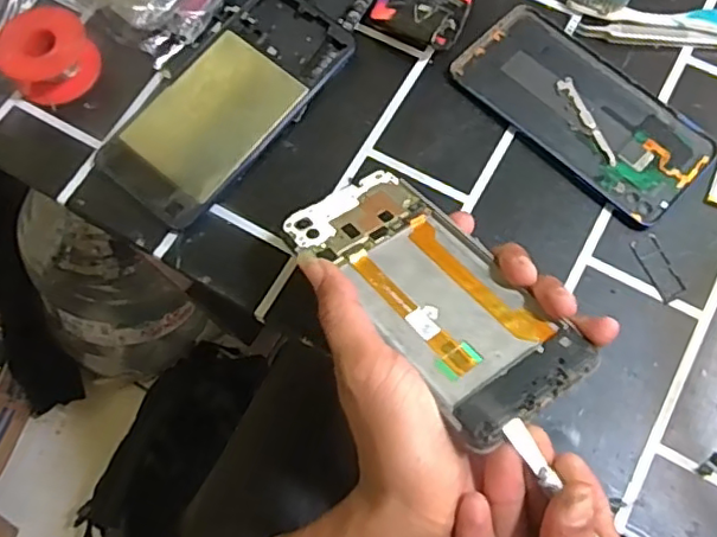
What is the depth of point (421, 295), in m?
0.304
